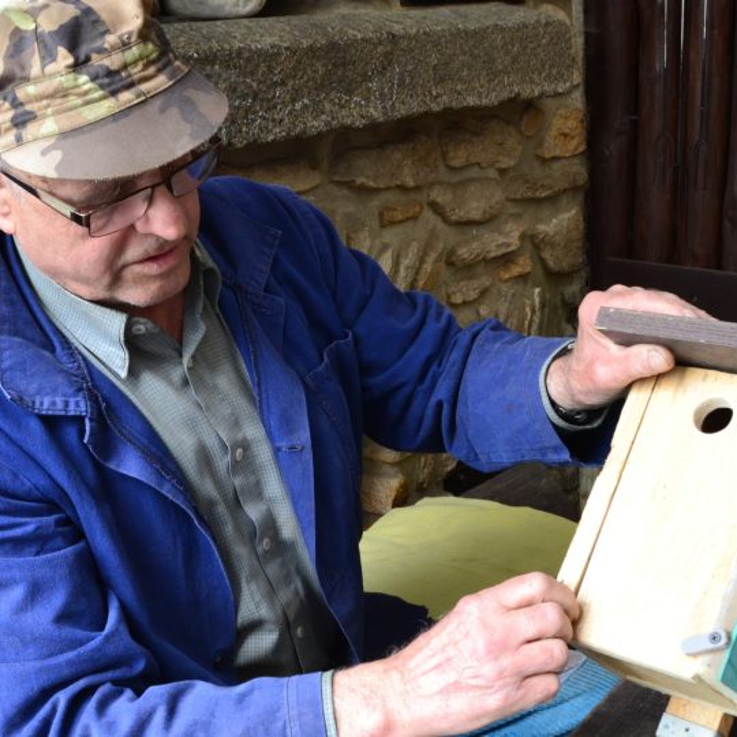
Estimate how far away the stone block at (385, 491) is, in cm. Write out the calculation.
Edges: (378, 462), (378, 515)
Real span ~ 13.6 cm
Span in pixels = 515 - 462 = 53 px
Focal length ~ 1260 px
Distance = focal length * real span / span in pixels = 1260 * 13.6 / 53 = 323.3 cm
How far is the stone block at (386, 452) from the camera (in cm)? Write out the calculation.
Edges: (364, 443), (409, 458)
Real span ~ 11.9 cm
Span in pixels = sqrt((409 - 364)**2 + (458 - 443)**2) = 47 px
Distance = focal length * real span / span in pixels = 1260 * 11.9 / 47 = 319.0 cm
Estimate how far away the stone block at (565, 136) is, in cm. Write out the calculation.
Edges: (562, 107), (562, 158)
Real span ~ 15.1 cm
Span in pixels = 158 - 107 = 51 px
Distance = focal length * real span / span in pixels = 1260 * 15.1 / 51 = 373.1 cm
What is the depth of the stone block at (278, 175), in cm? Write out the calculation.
Edges: (236, 168), (313, 189)
Real span ~ 18.1 cm
Span in pixels = sqrt((313 - 236)**2 + (189 - 168)**2) = 80 px
Distance = focal length * real span / span in pixels = 1260 * 18.1 / 80 = 285.1 cm
